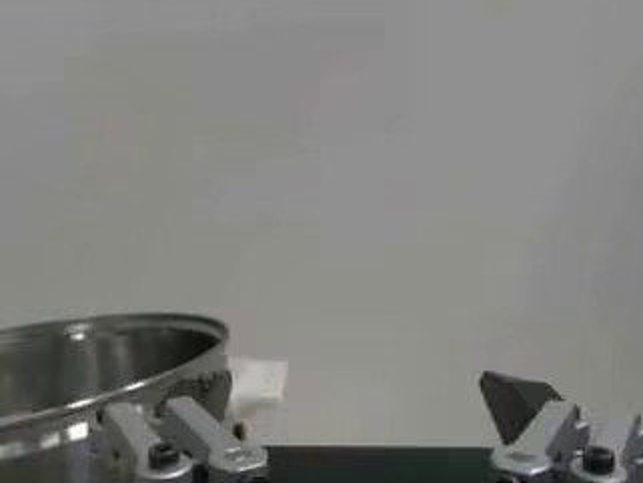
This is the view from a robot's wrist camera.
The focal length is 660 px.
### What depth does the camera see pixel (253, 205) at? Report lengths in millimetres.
683 millimetres

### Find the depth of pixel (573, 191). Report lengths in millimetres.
693 millimetres

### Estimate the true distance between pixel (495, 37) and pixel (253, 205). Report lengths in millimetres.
304 millimetres

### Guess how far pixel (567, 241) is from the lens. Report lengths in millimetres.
701 millimetres

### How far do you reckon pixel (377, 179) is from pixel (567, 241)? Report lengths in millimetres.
217 millimetres

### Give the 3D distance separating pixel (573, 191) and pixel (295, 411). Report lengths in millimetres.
380 millimetres

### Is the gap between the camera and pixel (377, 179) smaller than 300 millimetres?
No

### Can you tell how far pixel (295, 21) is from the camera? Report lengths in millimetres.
646 millimetres

